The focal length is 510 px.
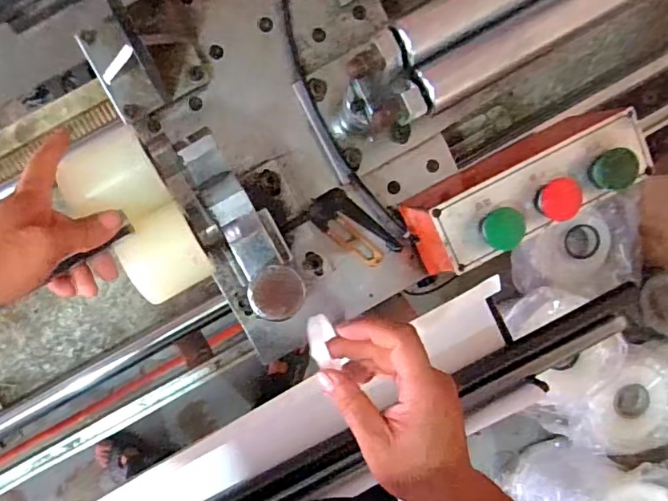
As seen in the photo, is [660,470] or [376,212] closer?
[376,212]

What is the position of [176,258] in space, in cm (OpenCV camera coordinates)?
(-13.1, 0.7, 40.9)

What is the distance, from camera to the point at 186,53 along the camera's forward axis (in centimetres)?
54.3

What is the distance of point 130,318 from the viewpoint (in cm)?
64.8

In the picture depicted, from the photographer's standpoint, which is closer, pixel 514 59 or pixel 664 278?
pixel 514 59

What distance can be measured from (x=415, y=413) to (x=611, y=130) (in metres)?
0.381

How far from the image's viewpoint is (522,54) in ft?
1.541

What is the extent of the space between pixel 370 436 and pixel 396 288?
0.914 feet

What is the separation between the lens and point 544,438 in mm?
1465

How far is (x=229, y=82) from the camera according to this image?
22.33 inches

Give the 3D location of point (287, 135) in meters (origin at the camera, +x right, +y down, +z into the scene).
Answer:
(-0.055, -0.124, 0.576)

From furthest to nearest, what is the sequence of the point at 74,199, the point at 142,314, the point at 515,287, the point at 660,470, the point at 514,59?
the point at 515,287 > the point at 660,470 > the point at 142,314 > the point at 514,59 > the point at 74,199

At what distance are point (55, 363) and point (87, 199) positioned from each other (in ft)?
1.154

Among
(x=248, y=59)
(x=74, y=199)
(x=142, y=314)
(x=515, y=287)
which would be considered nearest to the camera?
(x=74, y=199)

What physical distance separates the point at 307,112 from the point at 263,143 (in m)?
0.057

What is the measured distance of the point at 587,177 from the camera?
0.548m

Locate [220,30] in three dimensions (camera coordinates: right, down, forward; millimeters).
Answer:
(-124, -231, 562)

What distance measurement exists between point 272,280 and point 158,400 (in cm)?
35.5

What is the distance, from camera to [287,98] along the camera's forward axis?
576 millimetres

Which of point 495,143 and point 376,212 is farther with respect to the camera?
point 495,143

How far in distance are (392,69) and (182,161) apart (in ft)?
0.643

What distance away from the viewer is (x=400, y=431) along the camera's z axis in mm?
338

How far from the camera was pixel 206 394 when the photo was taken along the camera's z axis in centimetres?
139.1
